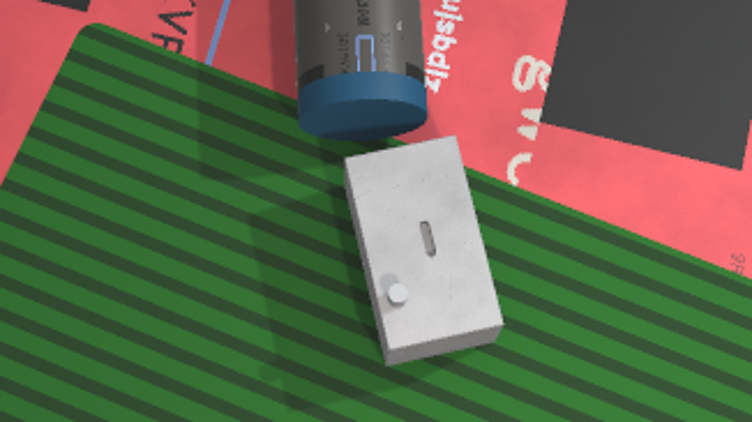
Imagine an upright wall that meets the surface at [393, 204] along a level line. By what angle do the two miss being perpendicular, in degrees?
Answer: 0
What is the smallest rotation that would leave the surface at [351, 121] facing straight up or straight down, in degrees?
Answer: 90
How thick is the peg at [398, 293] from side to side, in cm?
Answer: 1
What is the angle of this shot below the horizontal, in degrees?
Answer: 75
